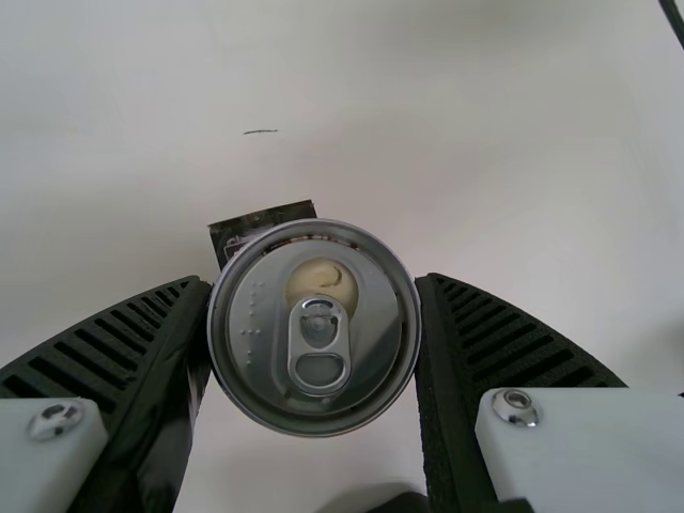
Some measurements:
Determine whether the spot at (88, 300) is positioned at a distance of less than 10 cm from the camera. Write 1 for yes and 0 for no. 0
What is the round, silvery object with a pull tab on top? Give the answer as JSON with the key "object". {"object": "drink can"}
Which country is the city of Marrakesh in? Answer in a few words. Morocco
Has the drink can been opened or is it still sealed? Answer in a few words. It has been opened.
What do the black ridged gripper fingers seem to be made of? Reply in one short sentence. They seem to be made of black plastic or rubber.
